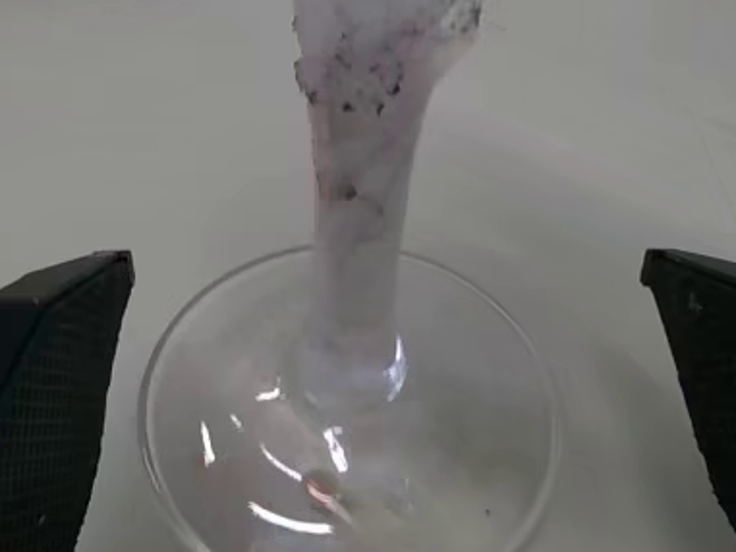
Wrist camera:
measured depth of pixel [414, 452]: 126mm
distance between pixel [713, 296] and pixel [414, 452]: 55mm
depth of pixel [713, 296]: 89mm
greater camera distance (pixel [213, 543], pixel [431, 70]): Pixel [213, 543]
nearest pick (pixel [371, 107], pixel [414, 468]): Pixel [371, 107]
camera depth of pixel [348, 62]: 77mm
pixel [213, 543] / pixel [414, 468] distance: 33mm
